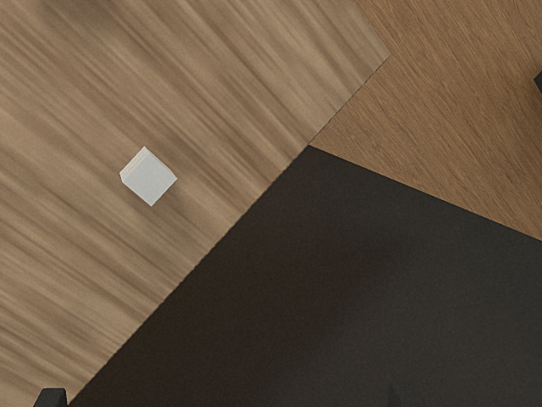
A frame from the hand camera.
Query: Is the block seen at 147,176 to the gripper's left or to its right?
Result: Left
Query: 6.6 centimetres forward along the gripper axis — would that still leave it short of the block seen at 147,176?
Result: Yes
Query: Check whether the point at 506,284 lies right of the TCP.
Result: Yes
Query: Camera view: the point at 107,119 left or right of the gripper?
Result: Left
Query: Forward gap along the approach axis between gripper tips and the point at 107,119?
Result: 15.0 centimetres
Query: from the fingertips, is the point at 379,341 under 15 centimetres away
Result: No
